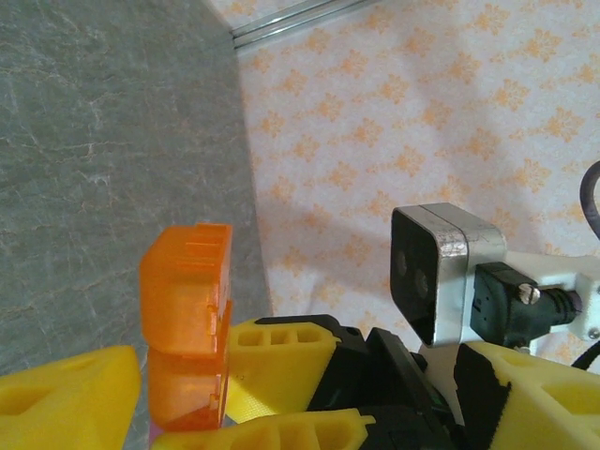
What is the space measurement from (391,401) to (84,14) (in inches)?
17.04

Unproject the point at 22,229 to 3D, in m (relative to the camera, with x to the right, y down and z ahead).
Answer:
(-0.198, 0.002, 0.265)

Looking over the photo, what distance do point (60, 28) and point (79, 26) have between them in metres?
0.025

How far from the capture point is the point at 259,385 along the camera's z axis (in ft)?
0.486

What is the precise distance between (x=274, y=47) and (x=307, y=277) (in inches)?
18.91

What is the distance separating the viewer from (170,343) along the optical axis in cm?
9.8

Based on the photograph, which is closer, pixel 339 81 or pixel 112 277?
pixel 112 277

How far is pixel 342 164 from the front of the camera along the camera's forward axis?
2.300 feet

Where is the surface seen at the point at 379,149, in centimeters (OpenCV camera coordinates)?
(15.5, -14.1, 68.0)

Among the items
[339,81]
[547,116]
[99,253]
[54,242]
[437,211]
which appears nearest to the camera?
[437,211]

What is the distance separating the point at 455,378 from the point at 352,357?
0.067 metres

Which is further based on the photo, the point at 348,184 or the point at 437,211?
the point at 348,184

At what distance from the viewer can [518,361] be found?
76 millimetres

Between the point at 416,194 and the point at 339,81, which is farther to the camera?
the point at 339,81

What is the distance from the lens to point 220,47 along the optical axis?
664 millimetres

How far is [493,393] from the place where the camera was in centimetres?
7.5

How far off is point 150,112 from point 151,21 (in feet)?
0.441

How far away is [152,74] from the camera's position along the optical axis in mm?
450

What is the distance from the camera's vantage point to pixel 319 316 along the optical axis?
174 mm

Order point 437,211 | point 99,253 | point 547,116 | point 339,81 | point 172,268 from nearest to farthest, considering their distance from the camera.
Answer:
point 172,268
point 437,211
point 99,253
point 547,116
point 339,81

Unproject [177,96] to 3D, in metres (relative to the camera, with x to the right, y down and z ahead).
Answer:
(-0.159, -0.176, 0.497)

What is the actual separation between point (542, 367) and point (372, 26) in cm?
75.7

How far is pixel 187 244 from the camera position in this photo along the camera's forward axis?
0.352ft
